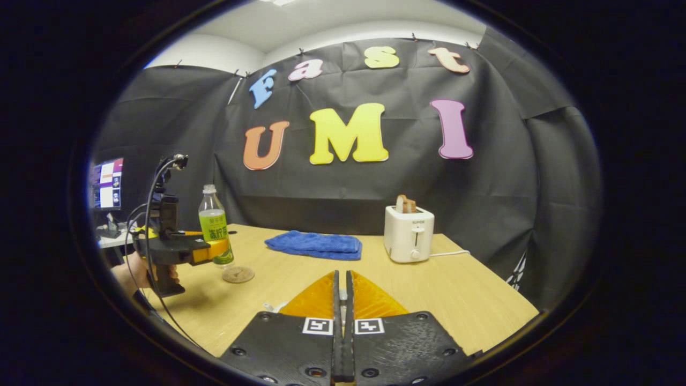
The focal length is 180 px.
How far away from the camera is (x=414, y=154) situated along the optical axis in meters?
0.628

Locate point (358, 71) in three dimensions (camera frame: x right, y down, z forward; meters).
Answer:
(0.076, -0.784, 0.681)

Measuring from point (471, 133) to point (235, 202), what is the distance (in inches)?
51.54

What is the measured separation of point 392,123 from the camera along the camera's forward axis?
650mm

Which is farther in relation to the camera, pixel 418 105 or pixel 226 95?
pixel 226 95

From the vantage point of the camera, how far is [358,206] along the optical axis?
71.9cm

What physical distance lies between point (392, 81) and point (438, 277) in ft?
3.075

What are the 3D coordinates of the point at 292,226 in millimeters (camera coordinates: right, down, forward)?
(-258, 160, 801)

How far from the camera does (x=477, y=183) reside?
0.558 meters

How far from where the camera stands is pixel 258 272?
0.390 metres

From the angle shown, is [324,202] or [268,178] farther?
[268,178]

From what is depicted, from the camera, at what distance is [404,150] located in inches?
25.36

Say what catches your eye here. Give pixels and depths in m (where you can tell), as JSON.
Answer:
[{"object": "bottle", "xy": [214, 231]}, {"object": "coaster", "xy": [239, 274], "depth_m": 0.351}]

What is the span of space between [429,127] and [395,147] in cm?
17.9

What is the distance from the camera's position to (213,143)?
843 mm

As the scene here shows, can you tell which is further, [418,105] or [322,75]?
[322,75]

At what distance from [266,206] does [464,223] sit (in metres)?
0.960

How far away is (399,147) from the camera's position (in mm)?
652
